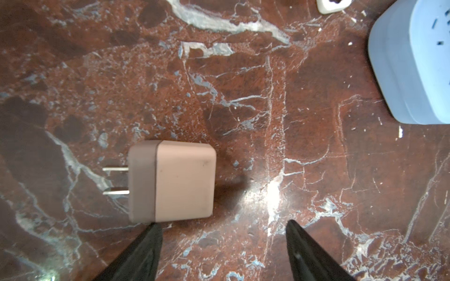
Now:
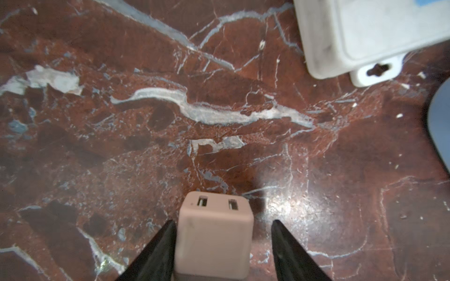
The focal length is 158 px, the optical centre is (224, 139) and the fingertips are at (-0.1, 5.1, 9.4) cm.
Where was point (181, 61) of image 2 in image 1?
out of view
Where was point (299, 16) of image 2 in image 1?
out of view
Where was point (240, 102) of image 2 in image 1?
[229, 11]
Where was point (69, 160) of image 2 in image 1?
[39, 49]
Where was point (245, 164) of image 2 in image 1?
[233, 72]
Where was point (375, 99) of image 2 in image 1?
[334, 27]
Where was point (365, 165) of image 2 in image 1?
[327, 82]
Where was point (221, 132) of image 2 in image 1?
[211, 38]
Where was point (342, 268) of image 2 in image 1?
[311, 174]
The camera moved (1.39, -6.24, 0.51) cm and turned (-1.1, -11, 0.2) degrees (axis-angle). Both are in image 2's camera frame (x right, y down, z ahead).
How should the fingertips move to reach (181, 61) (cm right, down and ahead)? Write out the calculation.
Match in image 1: out of view, so can't triangulate
Depth by eye ≈ 9.5 cm
Right of the camera ≈ -2.6 cm
Down from the camera ≈ -4.4 cm
Offset = (right, down, depth) - fingertips = (-2.6, -4.4, 9.5) - (-0.1, 5.1, 9.4) = (-2.5, -9.5, 0.1) cm
Is that point where the fingertips would close? no
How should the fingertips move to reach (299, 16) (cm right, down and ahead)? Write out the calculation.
Match in image 1: out of view, so can't triangulate
Depth by eye ≈ 8.4 cm
Right of the camera ≈ 4.0 cm
Down from the camera ≈ -6.2 cm
Offset = (right, down, depth) - fingertips = (4.0, -6.2, 8.4) - (-0.1, 5.1, 9.4) = (4.1, -11.3, -1.0) cm
Is that point where the fingertips would close? no
